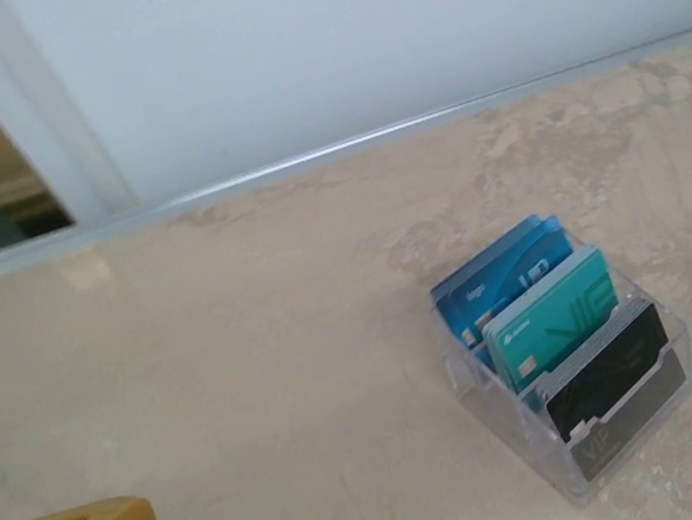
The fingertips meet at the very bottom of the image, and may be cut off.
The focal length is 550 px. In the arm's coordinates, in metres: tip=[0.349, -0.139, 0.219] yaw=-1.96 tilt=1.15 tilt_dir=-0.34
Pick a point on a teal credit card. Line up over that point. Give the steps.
Teal credit card: at (541, 328)
Where the gripper would land: below the picture
Error right in the picture ≈ 0.049 m
Error up in the picture ≈ 0.150 m
Picture right, in the arm's axes = (cos(yaw), sin(yaw)) = (cos(-1.96), sin(-1.96)) = (-0.379, -0.925)
Picture up, in the arm's axes = (-sin(yaw), cos(yaw)) = (0.925, -0.379)
Move = error right * picture right + error up * picture up = 0.049 * (-0.379, -0.925) + 0.150 * (0.925, -0.379) = (0.120, -0.102) m
Target = tip + move = (0.349, -0.139) + (0.120, -0.102) = (0.469, -0.241) m
Distance to move = sqrt(0.120^2 + (-0.102)^2) = 0.157 m
Lined up before moving (within 0.02 m)? 0.157 >= 0.02, so no
